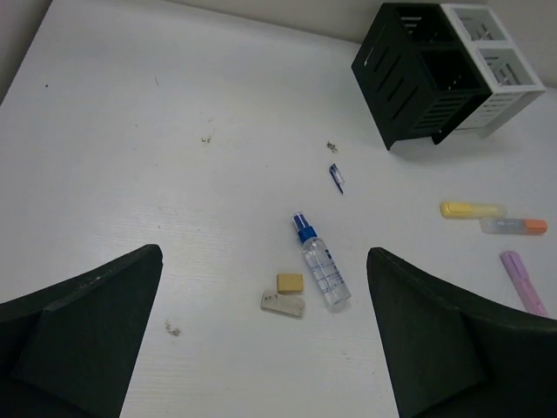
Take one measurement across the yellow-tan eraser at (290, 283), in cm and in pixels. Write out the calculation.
True size ≈ 3.4 cm
Edges: (277, 283), (303, 283)
Size in the image = 303 − 277 = 26 px
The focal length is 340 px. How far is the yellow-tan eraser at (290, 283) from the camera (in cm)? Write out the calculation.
Distance from the camera = focal length × true size ÷ size in the image = 340 × 3.4 ÷ 26 = 44.5 cm
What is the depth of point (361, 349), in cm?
42.9
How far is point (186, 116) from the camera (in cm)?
52.0
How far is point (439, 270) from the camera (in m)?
0.497
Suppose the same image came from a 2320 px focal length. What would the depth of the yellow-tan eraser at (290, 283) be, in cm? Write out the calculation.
Distance from the camera = focal length × true size ÷ size in the image = 2320 × 3.4 ÷ 26 = 303.4 cm
